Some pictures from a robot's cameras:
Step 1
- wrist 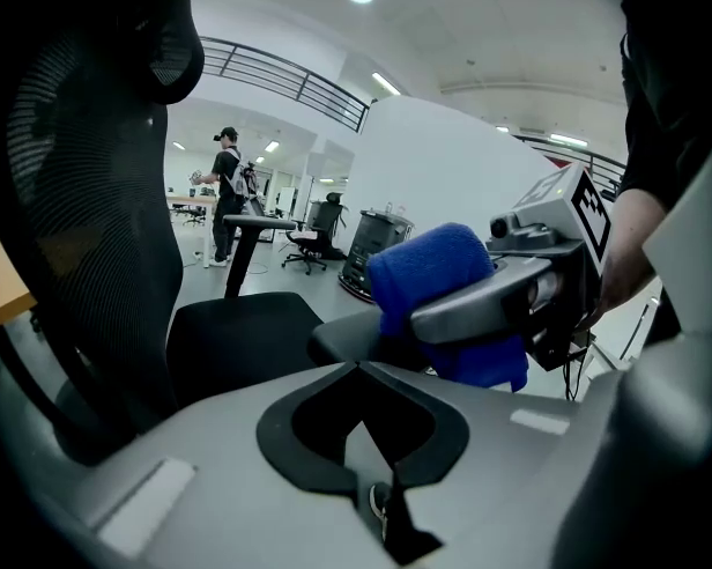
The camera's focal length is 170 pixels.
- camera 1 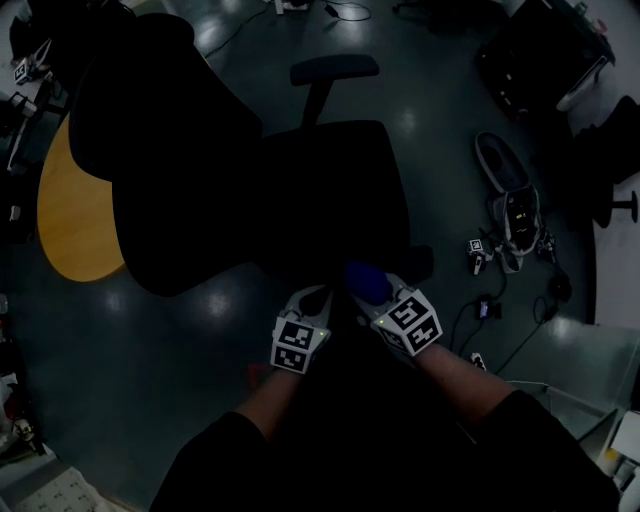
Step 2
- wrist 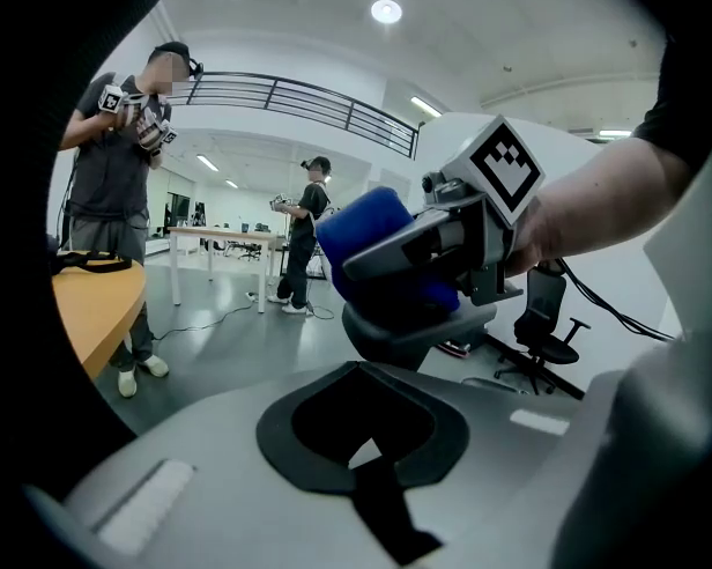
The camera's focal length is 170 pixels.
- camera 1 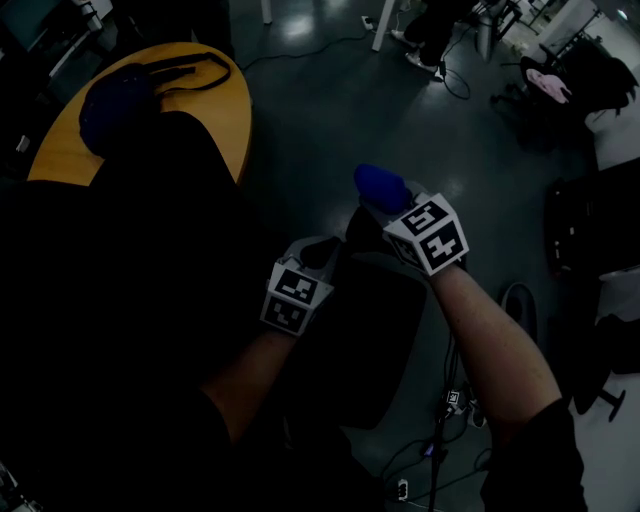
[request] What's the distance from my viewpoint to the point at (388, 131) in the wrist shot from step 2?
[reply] 283 cm.
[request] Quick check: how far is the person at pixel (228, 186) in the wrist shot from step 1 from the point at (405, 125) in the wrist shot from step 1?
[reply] 289 cm.
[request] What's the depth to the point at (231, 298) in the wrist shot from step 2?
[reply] 172 cm.
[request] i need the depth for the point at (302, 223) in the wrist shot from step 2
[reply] 143 cm.
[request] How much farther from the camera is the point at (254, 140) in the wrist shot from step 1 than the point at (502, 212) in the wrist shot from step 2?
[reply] 324 cm.
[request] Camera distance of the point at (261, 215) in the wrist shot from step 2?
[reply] 584 cm.
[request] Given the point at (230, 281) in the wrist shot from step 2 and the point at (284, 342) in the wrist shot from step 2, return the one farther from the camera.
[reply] The point at (230, 281) in the wrist shot from step 2.
